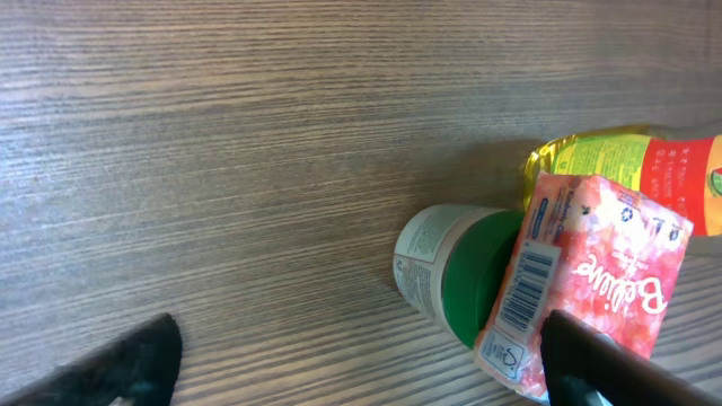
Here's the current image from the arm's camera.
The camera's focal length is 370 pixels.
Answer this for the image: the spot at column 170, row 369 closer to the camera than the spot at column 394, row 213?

Yes.

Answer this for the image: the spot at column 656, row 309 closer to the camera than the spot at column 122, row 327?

Yes.

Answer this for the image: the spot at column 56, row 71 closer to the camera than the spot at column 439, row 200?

Yes.

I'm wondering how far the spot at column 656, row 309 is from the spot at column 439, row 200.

11.9 cm.

